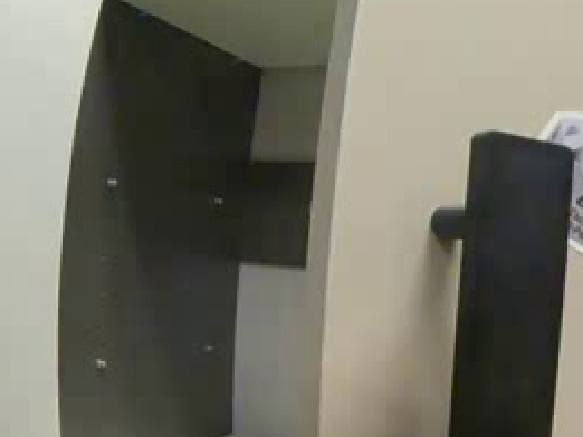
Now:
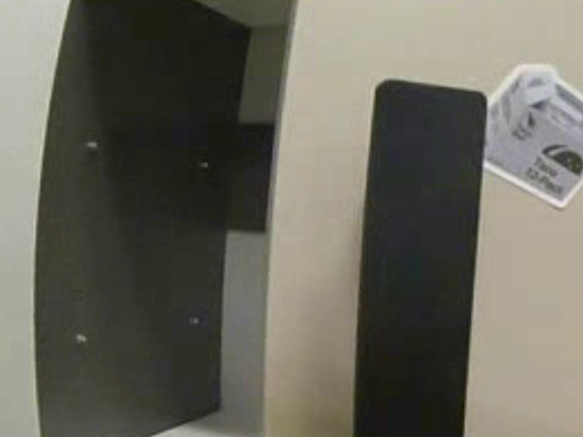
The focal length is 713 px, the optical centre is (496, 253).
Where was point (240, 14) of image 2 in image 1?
[253, 56]
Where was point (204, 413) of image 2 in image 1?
[216, 435]
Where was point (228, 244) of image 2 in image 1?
[241, 276]
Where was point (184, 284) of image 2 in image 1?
[198, 313]
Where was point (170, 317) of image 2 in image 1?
[185, 345]
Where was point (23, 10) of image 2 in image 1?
[48, 52]
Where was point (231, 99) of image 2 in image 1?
[244, 137]
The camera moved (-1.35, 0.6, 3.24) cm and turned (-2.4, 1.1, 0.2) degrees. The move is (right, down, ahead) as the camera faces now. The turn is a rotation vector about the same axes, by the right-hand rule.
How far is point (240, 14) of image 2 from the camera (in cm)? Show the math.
Match in image 1: (253, 56)
Lens distortion: too large to triangulate
Estimated depth ≈ 60.6 cm
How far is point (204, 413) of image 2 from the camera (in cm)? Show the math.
Match in image 1: (216, 435)
Lens distortion: too large to triangulate
Estimated depth ≈ 62.7 cm
